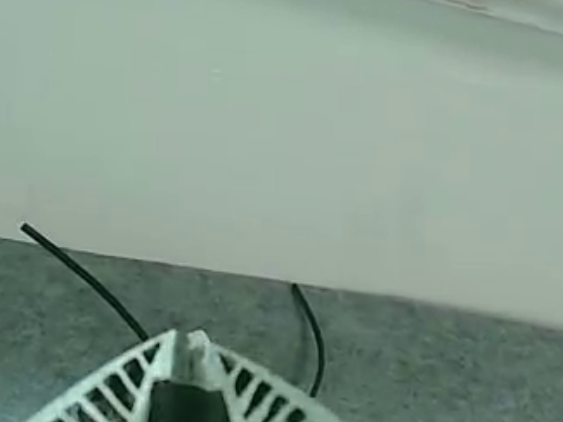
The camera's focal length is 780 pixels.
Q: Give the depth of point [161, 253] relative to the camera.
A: I'd estimate 20.1 inches.
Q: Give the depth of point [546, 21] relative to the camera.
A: I'd estimate 14.8 inches.
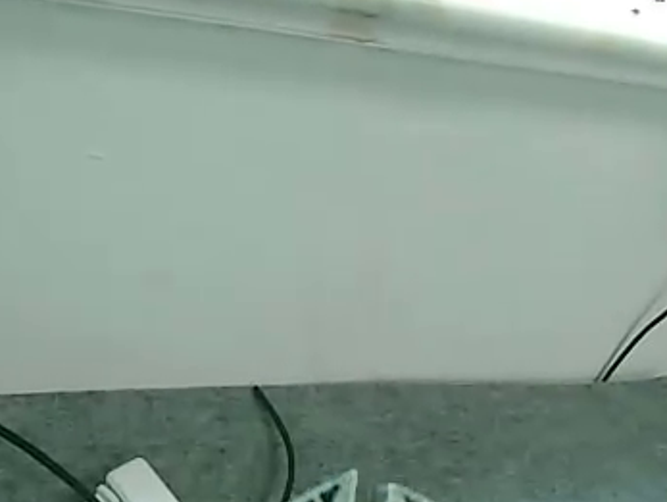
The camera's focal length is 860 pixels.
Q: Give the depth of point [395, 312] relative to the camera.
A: I'd estimate 20.3 inches.
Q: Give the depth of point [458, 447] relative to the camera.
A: I'd estimate 20.6 inches.
